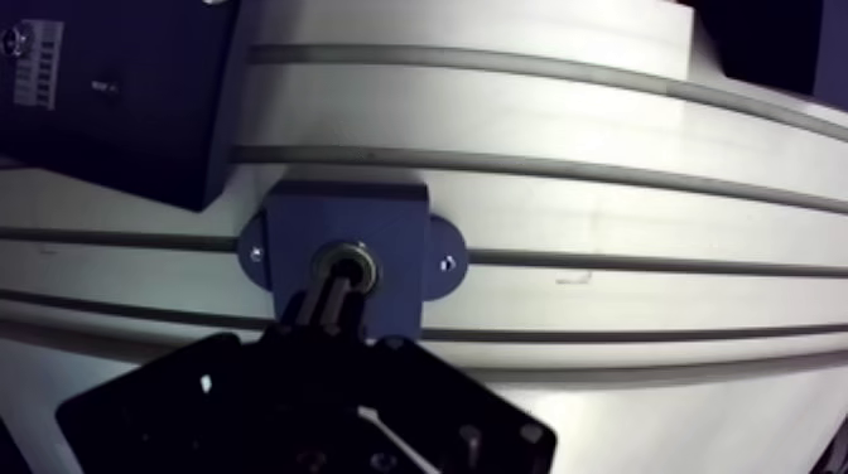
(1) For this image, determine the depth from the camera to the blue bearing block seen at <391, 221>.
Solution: ~21.7 centimetres
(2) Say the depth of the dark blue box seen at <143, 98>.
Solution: ~20.7 centimetres
